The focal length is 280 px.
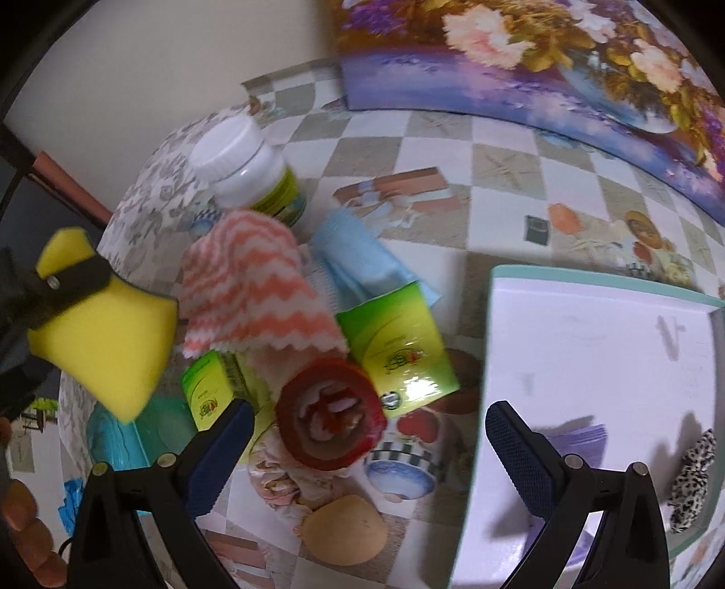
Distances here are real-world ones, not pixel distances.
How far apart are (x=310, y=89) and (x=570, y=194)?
1.099 feet

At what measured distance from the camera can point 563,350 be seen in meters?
0.146

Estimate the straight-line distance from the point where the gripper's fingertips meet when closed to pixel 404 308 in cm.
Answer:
4.7

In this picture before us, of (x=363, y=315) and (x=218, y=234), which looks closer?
(x=363, y=315)

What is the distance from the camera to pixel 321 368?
124 millimetres

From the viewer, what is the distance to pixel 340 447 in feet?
0.426

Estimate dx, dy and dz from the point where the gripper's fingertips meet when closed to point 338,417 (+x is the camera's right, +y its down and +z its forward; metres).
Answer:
(-0.016, 0.014, 0.007)

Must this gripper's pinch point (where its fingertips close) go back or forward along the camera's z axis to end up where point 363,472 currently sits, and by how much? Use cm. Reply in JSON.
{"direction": "forward", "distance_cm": 2.7}

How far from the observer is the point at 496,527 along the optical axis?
0.124 metres

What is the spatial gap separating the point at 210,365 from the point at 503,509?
0.216 m

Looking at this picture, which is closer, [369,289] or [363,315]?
[363,315]

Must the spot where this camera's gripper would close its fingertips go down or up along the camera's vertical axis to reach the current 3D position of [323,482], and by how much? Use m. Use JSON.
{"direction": "down", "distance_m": 0.056}

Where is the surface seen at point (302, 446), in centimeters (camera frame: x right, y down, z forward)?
(-3.2, 6.4, 12.6)

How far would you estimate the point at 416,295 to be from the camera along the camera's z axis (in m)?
0.140

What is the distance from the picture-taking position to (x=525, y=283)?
0.152 meters

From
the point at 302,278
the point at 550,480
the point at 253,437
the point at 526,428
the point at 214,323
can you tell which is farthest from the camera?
the point at 214,323

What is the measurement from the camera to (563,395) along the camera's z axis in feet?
0.455

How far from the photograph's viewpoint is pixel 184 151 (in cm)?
33.3

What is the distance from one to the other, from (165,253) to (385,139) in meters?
0.273

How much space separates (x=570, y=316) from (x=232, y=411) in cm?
19.8

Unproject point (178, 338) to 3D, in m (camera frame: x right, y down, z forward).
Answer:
(-0.174, 0.018, 0.215)

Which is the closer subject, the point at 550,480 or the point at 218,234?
the point at 550,480

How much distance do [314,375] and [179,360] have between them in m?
0.167

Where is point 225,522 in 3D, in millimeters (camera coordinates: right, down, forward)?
(-115, 164, 159)

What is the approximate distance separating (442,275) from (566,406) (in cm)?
12.1

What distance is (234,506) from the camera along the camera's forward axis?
0.162 m

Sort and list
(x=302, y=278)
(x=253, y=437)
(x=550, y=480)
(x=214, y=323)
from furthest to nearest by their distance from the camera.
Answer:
(x=214, y=323)
(x=253, y=437)
(x=302, y=278)
(x=550, y=480)
